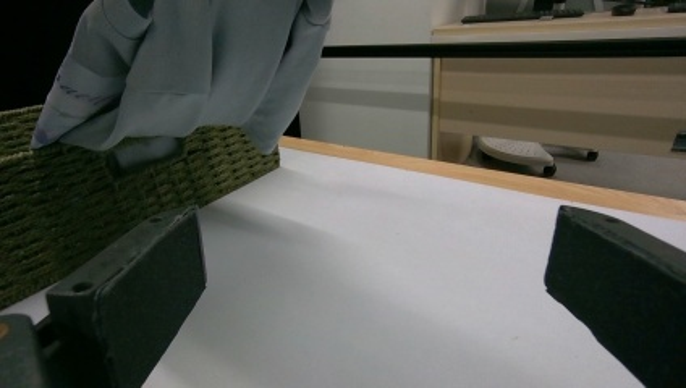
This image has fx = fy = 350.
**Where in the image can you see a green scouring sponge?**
I'd need a view that shows the green scouring sponge, and this one doesn't.

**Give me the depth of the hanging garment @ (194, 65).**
Depth: 22.7 cm.

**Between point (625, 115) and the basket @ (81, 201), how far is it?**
141.0 cm

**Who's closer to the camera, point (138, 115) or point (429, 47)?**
point (138, 115)

